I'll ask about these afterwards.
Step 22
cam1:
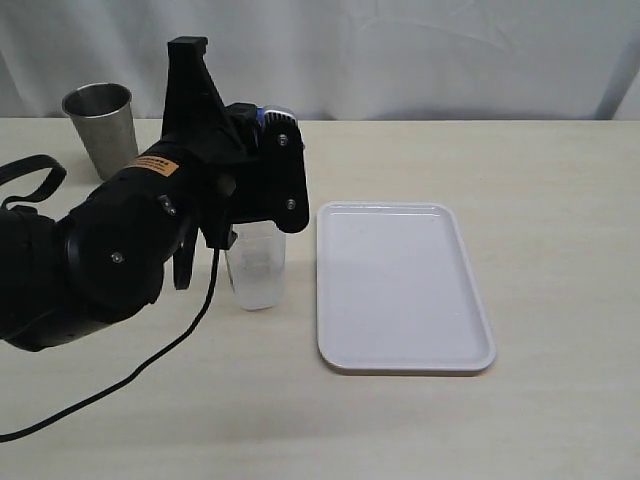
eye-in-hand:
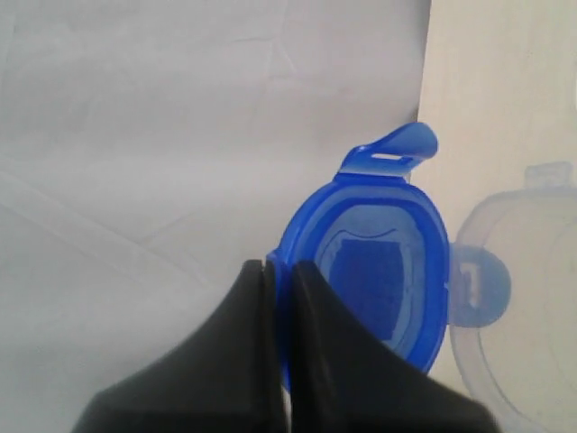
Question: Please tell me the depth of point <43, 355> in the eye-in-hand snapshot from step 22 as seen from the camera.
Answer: 0.448 m.

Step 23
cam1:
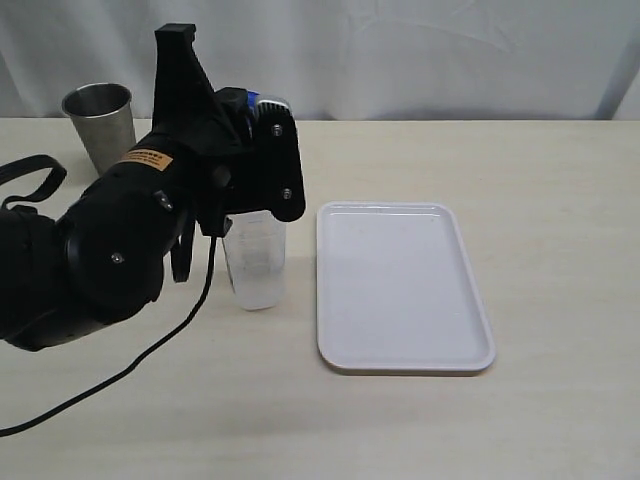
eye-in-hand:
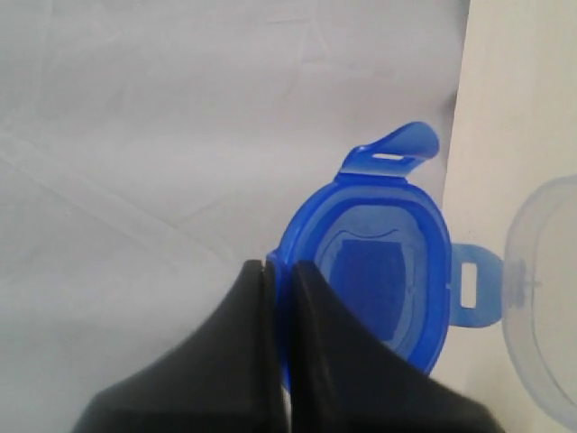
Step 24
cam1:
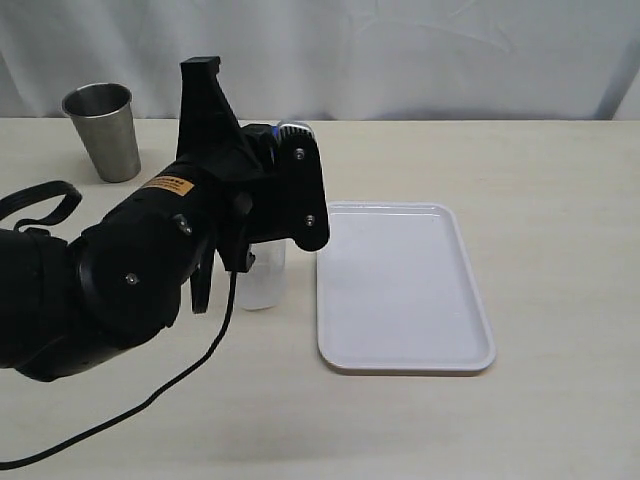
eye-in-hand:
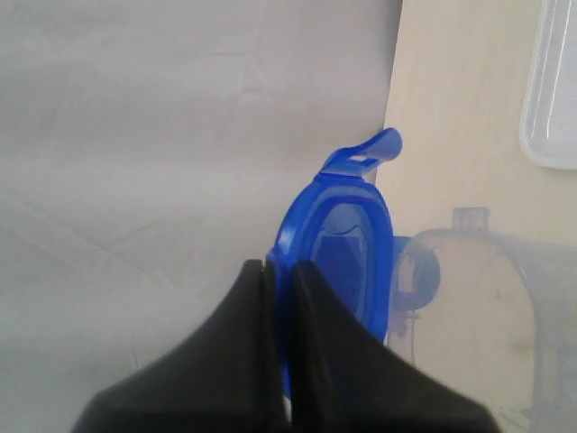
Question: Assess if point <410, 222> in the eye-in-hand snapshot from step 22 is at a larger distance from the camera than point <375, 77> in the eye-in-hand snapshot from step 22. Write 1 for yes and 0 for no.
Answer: 0

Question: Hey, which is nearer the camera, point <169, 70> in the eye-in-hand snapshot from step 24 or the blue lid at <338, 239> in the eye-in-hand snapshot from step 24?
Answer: The blue lid at <338, 239> in the eye-in-hand snapshot from step 24 is in front.

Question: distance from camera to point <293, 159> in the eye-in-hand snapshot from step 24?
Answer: It's roughly 0.520 m from the lens.

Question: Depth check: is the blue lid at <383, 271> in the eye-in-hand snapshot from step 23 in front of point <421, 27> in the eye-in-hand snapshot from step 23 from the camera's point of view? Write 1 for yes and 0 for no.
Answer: 1

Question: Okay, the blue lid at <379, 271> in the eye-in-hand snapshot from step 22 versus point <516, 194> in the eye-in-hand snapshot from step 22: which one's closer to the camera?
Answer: It's the blue lid at <379, 271> in the eye-in-hand snapshot from step 22.

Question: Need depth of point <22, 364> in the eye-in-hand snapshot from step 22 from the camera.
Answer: Estimated at 0.445 m.

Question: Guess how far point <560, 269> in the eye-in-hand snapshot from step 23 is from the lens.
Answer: It's roughly 0.361 m from the lens.

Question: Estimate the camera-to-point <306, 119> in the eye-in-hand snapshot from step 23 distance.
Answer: It's about 0.483 m away.

